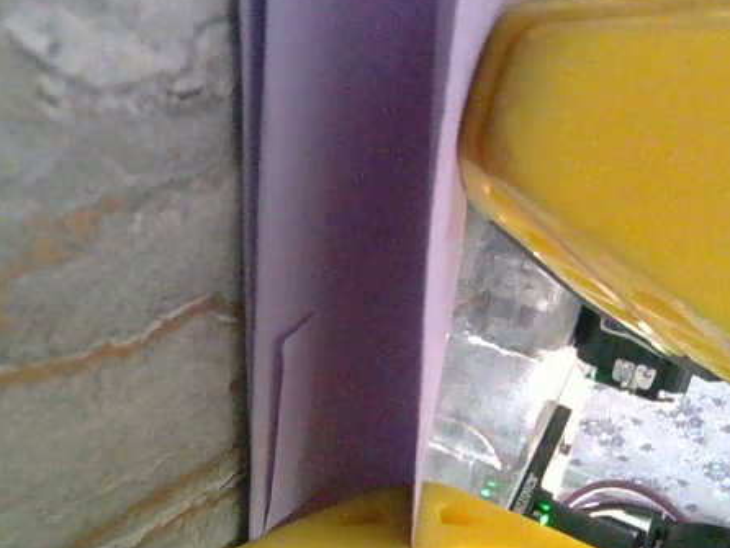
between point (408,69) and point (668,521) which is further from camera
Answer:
point (668,521)
